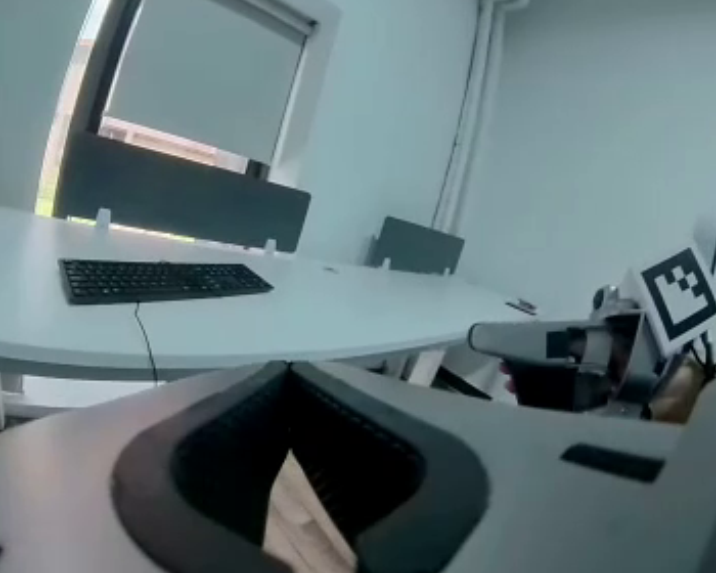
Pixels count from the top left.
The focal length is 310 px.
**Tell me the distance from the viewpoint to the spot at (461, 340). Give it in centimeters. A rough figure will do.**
About 97 cm from the camera.

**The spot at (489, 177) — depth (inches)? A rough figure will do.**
76 in, roughly.

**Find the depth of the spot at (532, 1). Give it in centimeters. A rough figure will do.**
Roughly 154 cm.

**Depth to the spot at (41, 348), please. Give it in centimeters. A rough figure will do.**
Somewhere near 24 cm.

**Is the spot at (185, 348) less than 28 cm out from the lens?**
No.

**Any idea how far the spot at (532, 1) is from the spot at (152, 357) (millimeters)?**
2830 mm

